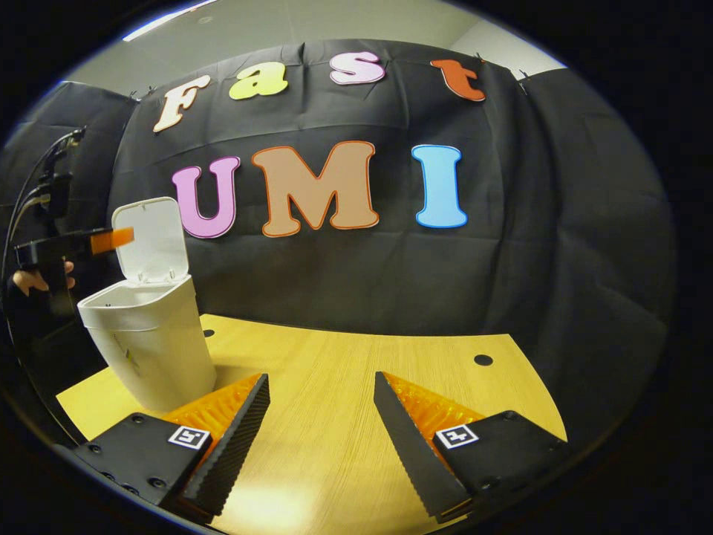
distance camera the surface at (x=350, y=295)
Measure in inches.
Its depth is about 31 inches.
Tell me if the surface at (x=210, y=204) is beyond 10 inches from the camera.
Yes
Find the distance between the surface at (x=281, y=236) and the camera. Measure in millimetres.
Its depth is about 747 millimetres.
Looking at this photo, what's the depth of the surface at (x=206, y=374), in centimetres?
Estimated at 41 centimetres.
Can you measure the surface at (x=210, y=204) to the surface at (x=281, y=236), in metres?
About 0.30 metres.
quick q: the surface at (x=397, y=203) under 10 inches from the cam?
No
